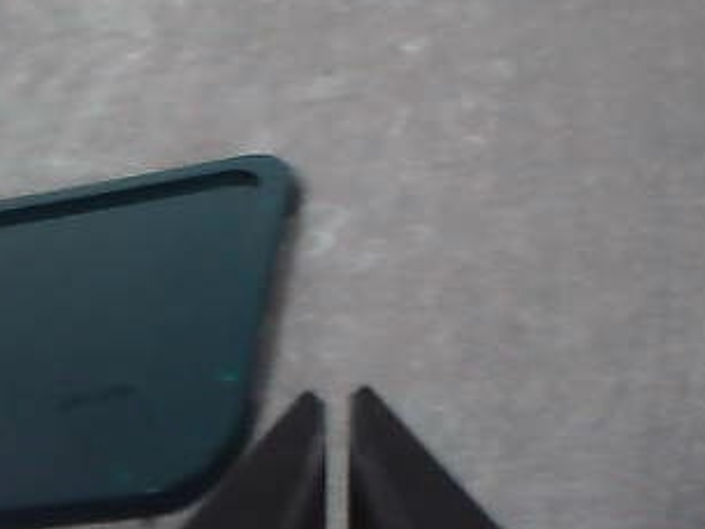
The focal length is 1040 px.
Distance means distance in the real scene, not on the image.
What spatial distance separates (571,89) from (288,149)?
0.113 metres

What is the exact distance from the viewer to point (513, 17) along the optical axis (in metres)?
0.456

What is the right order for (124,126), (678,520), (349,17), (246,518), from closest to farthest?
1. (246,518)
2. (678,520)
3. (124,126)
4. (349,17)

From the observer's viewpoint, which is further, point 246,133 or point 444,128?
point 246,133

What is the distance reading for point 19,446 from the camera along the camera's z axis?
1.025 feet

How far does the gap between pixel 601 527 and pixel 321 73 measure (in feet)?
0.879

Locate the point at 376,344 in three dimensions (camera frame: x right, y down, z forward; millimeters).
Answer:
(7, 24, 314)

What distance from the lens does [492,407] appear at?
28.4 centimetres

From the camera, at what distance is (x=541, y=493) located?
0.260 m

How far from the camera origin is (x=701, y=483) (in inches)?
9.85

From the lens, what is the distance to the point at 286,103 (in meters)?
0.448

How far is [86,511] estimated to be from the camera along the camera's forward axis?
11.32 inches

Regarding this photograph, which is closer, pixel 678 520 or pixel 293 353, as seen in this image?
pixel 678 520

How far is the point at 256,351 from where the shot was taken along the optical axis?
0.320 meters

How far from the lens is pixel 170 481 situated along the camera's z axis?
28.3cm

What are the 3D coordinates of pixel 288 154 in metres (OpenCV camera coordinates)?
(-0.025, -0.044, 0.413)

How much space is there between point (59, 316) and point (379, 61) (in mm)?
183

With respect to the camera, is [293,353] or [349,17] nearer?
[293,353]

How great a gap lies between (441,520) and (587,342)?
21.0cm

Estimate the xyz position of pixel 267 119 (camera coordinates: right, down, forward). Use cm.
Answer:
(-3.6, -6.2, 44.1)

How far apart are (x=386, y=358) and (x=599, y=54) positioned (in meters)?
0.177

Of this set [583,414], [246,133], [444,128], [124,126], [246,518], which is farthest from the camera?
[124,126]

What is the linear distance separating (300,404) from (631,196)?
0.243 metres
